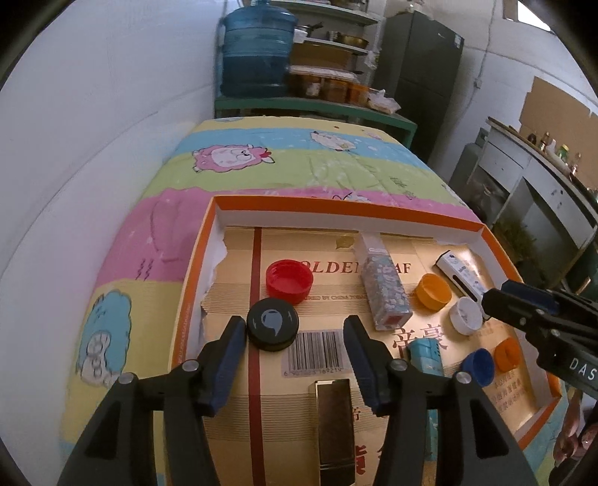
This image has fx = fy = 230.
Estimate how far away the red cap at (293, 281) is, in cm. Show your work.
Physical size ≈ 3.1 cm
Edge pixels: (266, 272), (310, 288)
Size in pixels = √((310 − 266)² + (288 − 272)²) = 47 px
Distance = focal length × physical size ÷ size in pixels = 230 × 3.1 ÷ 47 = 15.2 cm
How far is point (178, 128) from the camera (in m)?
0.34
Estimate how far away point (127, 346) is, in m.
0.11
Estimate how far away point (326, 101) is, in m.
0.73
